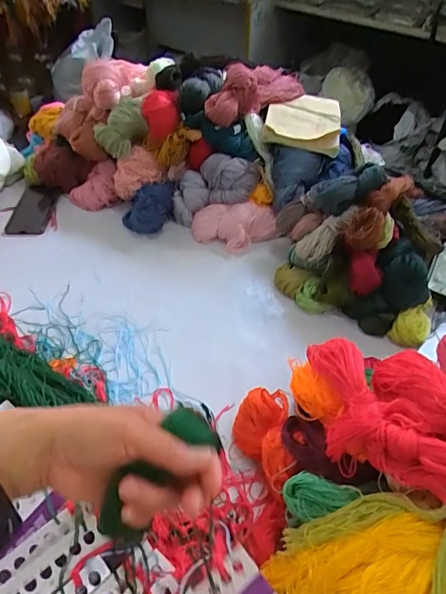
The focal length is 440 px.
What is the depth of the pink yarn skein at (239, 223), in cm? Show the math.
Opposite edges: (191, 231), (275, 224)
Physical size ≈ 16.3 cm
Size in pixels = √((275 − 191)² + (231 − 224)²) = 84 px
Distance = focal length × physical size ÷ size in pixels = 440 × 16.3 ÷ 84 = 85.4 cm
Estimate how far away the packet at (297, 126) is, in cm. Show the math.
Opposite edges: (264, 126), (341, 126)
Physical size ≈ 15.4 cm
Size in pixels = 341 − 264 = 77 px
Distance = focal length × physical size ÷ size in pixels = 440 × 15.4 ÷ 77 = 88.0 cm
